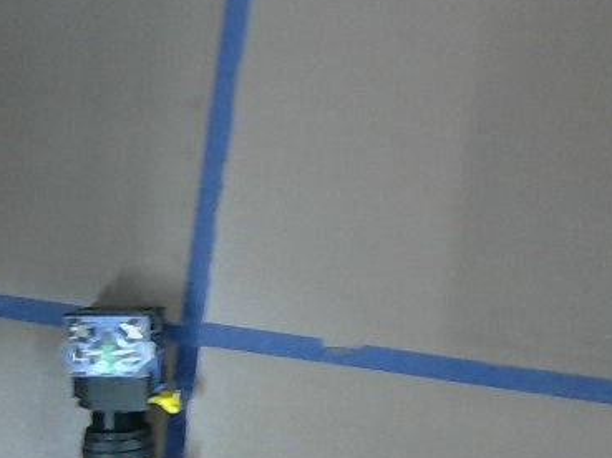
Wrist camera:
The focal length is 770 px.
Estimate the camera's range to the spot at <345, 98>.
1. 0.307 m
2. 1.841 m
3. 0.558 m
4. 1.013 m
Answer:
1
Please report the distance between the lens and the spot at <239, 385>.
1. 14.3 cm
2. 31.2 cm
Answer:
2
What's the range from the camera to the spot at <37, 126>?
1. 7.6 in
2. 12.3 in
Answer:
2
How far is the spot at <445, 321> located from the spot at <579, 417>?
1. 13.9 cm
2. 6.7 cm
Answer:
2
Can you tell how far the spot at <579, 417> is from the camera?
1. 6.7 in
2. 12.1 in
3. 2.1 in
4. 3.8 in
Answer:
2
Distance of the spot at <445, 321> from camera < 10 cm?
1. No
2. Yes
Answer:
1
